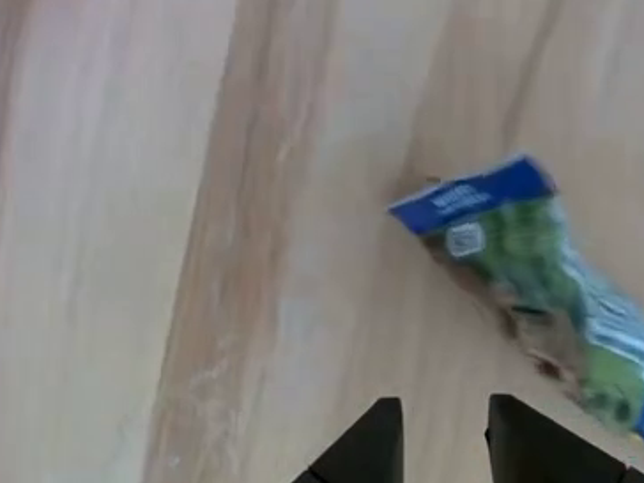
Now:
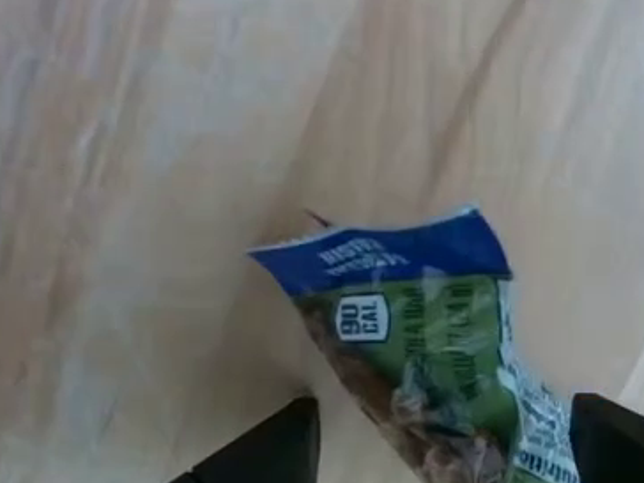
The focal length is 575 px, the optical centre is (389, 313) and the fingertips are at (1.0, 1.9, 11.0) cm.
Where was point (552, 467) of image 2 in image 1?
[624, 346]
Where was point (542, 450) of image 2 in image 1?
[614, 333]
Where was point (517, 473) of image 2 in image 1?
[591, 346]
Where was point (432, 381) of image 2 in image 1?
[517, 275]
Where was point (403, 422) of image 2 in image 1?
[501, 306]
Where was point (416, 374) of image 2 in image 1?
[505, 271]
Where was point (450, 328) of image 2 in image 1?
[523, 236]
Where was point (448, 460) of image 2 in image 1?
[535, 333]
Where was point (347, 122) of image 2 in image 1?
[444, 108]
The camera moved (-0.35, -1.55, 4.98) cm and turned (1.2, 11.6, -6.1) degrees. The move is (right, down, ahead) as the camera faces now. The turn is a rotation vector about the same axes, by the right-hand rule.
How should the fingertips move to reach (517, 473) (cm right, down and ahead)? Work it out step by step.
In image 1: (591, 346)
Lens distortion: small
With the camera's turn undone = (591, 346) rotated by (-1.2, -11.6, 6.1) degrees = (463, 371)
Disparity in y = 371 - 473 = -102 px
Pixels from centre = 371 - 313 = 58 px
Depth = (focal length × move down - pixels from centre × move ahead) / disparity = (575 × (-1.55) - 58 × 4.98) / (-102) = (-891.25 - 288.84) / (-102) = -1180.09 / (-102) = 11.6 cm
Right of the camera = (x - centre x) × depth / focal length = (517 - 389) × 11.6 / 575 = 2.6 cm
Down from the camera = (y - centre y) × depth / focal length = (473 - 313) × 11.6 / 575 = 3.2 cm
Offset = (right, down, depth) - fingertips = (2.6, 3.2, 11.6) - (1.0, 1.9, 11.0) = (1.6, 1.3, 0.6) cm
If I closed now, would that point be between the fingertips? maybe
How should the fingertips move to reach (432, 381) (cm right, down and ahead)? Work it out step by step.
In image 1: (517, 275)
Lens distortion: small
With the camera's turn undone = (517, 275) rotated by (-1.2, -11.6, 6.1) degrees = (401, 295)
Disparity in y = 295 - 381 = -86 px
Pixels from centre = 295 - 313 = -18 px
Depth = (focal length × move down - pixels from centre × move ahead) / disparity = (575 × (-1.55) - (-18) × 4.98) / (-86) = (-891.25 - (-89.64)) / (-86) = -801.61 / (-86) = 9.3 cm
Right of the camera = (x - centre x) × depth / focal length = (432 - 389) × 9.3 / 575 = 0.7 cm
Down from the camera = (y - centre y) × depth / focal length = (381 - 313) × 9.3 / 575 = 1.1 cm
Offset = (right, down, depth) - fingertips = (0.7, 1.1, 9.3) - (1.0, 1.9, 11.0) = (-0.3, -0.8, -1.7) cm
If I closed now, would that point be between the fingertips? maybe
